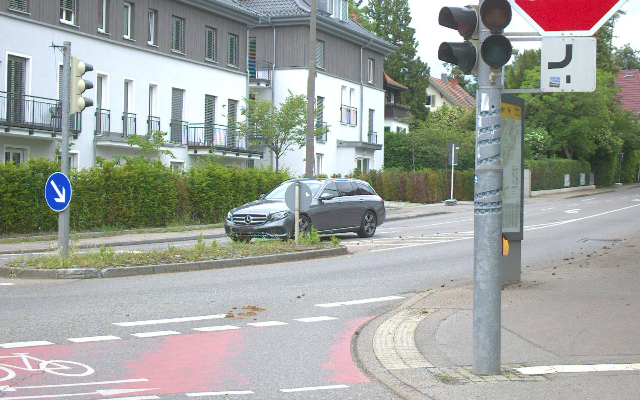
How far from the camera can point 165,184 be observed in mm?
34256

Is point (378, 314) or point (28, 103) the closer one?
point (378, 314)

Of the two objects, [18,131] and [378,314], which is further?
[18,131]

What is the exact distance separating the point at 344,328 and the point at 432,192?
149 ft

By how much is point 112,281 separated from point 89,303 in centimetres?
300

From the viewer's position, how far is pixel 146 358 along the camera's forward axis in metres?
9.71

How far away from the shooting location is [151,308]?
13.4 m

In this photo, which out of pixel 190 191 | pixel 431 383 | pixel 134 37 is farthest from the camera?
pixel 134 37

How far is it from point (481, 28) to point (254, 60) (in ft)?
149

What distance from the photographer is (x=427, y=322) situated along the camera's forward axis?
12358mm

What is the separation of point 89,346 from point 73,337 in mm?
605

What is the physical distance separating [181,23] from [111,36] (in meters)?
5.28

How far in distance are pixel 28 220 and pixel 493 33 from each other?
76.6 ft

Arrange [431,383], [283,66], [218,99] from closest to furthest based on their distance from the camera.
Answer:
1. [431,383]
2. [218,99]
3. [283,66]

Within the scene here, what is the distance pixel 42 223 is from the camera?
30600 mm

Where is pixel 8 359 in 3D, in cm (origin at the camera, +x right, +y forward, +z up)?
(-256, 947, -135)

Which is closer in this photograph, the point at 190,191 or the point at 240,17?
the point at 190,191

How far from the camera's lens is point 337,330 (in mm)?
11825

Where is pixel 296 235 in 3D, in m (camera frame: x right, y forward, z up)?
(-0.47, 25.19, -0.86)

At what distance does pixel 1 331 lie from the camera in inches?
438

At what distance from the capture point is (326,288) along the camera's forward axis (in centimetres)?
1586

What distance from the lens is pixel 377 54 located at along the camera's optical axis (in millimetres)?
67622

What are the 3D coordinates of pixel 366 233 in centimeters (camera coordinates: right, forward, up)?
(126, 2962, -98)
